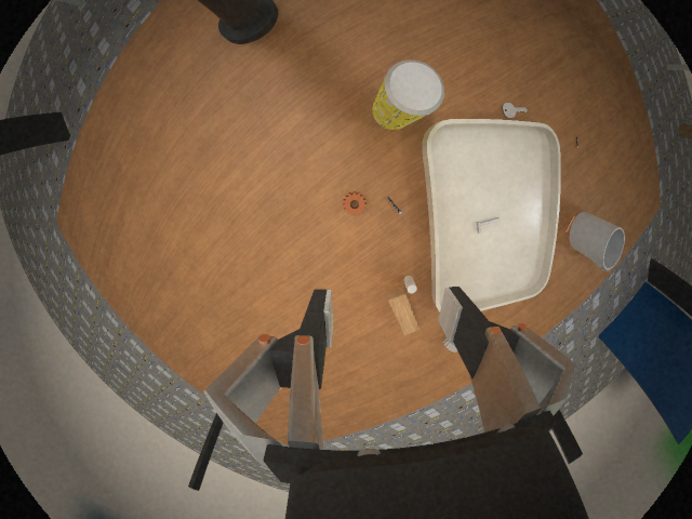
The Euclidean distance from the gripper fingertips to the cap at pixel (410,284) is 0.239 m.
In the tool frame, the up-or-down offset from the tool line to the block at pixel (402,310) is 0.148 m down.
The gripper is lined up with the gear at pixel (354,209) once it moves 0.015 m to the left and 0.010 m up.
